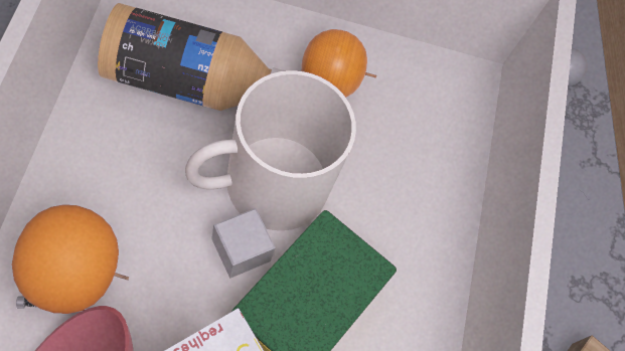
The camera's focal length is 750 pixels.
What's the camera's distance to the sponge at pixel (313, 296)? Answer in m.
0.550
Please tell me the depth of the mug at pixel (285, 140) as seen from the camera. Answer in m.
0.642
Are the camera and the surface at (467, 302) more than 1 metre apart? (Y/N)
N
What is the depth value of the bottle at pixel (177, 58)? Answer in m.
0.594
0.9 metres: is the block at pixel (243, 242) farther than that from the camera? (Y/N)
N
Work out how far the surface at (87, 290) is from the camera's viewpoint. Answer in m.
0.477
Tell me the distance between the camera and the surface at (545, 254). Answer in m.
0.510
